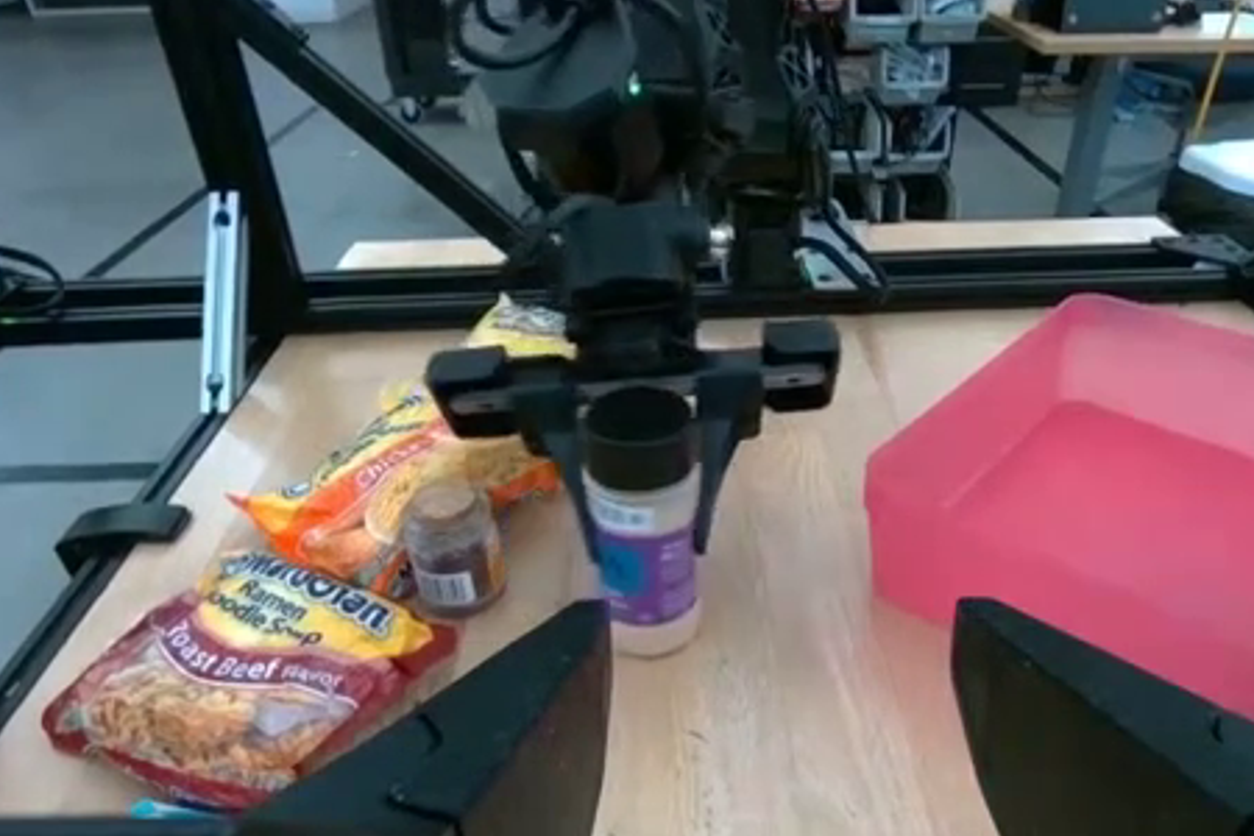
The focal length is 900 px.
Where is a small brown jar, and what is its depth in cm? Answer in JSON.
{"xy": [452, 542], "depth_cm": 39.5}
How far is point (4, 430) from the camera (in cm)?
207.9
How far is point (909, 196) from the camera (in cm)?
223.5
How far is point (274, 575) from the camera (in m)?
0.377
